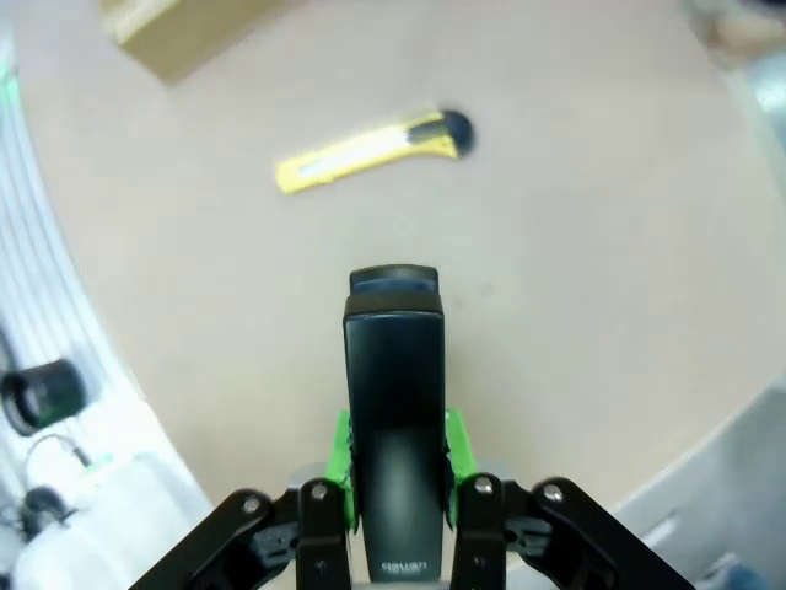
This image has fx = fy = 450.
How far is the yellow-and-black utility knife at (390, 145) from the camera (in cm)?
32.8
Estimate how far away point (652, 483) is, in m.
0.329
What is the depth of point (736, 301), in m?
0.315
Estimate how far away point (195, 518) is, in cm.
45.9
